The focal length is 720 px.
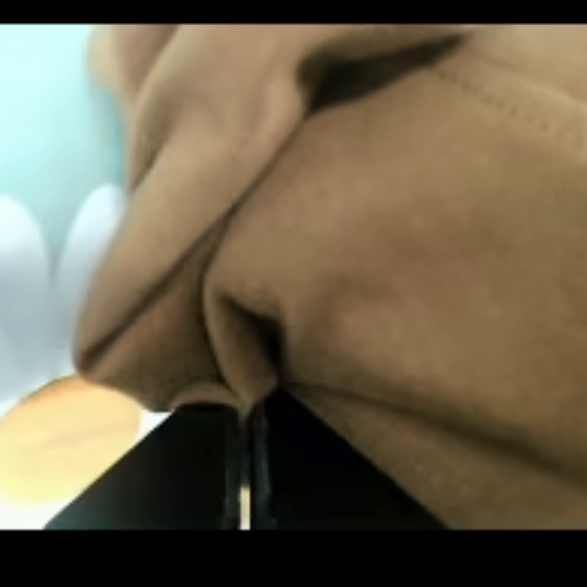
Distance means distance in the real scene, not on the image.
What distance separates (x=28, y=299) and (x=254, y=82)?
0.057 m

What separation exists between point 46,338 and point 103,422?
0.088 ft

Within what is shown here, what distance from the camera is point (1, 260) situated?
121mm

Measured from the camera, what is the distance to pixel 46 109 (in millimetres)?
112

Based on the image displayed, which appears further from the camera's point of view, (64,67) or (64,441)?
(64,441)

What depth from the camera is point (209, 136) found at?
0.355 feet

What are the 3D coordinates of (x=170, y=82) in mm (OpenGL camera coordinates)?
(-18, 31, -106)

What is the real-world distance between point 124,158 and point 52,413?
0.184 ft

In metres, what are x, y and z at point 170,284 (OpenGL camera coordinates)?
(-0.020, 0.001, -0.118)

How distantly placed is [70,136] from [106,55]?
0.015 metres

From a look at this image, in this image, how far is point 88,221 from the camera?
12.7cm

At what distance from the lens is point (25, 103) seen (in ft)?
0.358

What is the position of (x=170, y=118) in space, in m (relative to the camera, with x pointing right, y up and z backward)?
(-0.019, 0.026, -0.108)

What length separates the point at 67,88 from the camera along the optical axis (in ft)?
0.367

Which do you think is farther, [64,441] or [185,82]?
[64,441]

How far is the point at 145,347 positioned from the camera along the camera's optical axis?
12.3 centimetres

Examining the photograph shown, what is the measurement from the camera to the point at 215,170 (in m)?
0.110

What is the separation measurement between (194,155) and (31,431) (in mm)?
72

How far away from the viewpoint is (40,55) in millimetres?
106

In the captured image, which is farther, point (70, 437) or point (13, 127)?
point (70, 437)
